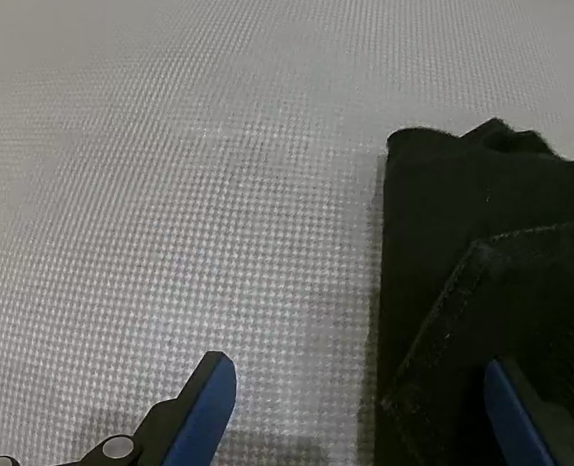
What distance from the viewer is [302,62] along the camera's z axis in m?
0.205

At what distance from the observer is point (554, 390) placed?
4.11 inches

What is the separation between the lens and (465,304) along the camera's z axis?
122 mm

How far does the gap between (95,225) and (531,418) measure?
6.38 inches

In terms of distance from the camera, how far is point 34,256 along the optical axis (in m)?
0.160

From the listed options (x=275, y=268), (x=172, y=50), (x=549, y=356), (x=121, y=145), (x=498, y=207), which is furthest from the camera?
(x=172, y=50)

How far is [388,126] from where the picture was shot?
188mm

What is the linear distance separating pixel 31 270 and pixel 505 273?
17.4 centimetres

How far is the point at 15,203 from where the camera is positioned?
0.170m

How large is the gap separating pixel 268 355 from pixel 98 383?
0.203 ft

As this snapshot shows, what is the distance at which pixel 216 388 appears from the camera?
0.105 metres

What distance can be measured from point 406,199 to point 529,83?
0.444 ft

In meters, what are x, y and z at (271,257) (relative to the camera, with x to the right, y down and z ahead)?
(-0.006, 0.009, 0.161)

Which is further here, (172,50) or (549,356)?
(172,50)

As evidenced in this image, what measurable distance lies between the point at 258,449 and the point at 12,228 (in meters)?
0.135

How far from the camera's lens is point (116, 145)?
0.601 ft

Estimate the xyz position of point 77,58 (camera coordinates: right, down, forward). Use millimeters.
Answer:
(-117, -94, 209)

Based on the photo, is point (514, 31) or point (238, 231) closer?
point (238, 231)

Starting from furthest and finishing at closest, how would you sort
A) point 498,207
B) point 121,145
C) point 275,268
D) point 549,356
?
point 121,145, point 275,268, point 498,207, point 549,356

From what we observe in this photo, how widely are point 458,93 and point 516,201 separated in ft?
0.295

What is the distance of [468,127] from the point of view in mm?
190

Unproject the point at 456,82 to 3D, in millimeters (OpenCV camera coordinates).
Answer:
(84, -78, 203)

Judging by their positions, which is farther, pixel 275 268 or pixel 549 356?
pixel 275 268
